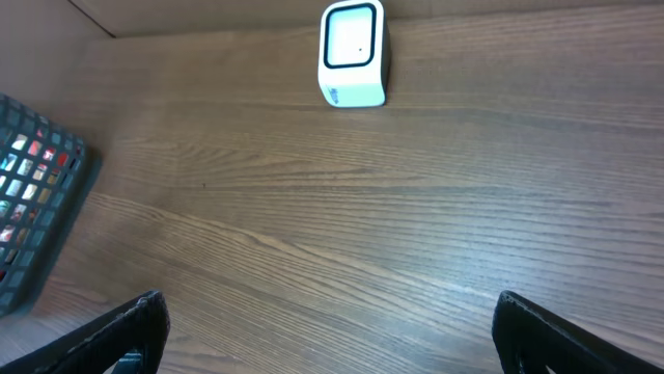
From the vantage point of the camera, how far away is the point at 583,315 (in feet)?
1.05

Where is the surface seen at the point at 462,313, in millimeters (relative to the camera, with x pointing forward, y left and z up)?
(357, -142, -136)

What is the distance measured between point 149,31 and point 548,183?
887mm

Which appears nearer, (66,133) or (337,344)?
(337,344)

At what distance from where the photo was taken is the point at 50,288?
2.000 ft

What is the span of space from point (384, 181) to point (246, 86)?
12.63 inches

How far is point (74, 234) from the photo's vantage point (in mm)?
638

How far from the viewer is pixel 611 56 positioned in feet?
1.28

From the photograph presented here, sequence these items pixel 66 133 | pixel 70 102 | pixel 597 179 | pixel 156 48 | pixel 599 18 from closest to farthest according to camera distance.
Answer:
pixel 597 179, pixel 599 18, pixel 66 133, pixel 156 48, pixel 70 102

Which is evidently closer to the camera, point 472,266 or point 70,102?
point 472,266

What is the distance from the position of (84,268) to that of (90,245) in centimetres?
4.1

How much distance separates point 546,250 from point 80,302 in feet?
2.30

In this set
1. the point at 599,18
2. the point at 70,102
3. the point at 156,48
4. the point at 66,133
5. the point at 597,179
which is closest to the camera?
the point at 597,179

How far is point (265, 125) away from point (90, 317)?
0.43 meters

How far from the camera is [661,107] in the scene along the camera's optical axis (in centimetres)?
35.5

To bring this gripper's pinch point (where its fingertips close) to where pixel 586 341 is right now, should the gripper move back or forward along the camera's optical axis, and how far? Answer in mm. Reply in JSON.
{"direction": "back", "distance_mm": 30}

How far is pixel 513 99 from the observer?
0.42 meters

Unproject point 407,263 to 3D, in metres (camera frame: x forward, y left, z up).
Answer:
(0.396, -0.092, -0.092)

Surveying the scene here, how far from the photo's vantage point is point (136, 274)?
0.55 m

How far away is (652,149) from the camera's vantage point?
1.133 feet

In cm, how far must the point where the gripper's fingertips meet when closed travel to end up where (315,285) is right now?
34.6

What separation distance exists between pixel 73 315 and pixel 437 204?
62.1 centimetres

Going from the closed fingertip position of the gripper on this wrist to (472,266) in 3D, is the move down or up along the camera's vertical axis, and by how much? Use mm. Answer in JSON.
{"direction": "down", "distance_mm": 54}

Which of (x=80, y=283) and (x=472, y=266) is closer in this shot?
(x=472, y=266)

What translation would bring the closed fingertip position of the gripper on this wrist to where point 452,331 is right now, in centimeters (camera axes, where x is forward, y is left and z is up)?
(26.0, -13.1, -12.0)

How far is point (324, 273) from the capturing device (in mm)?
428

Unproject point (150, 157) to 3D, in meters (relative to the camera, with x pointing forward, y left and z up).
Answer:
(0.632, 0.336, 0.053)
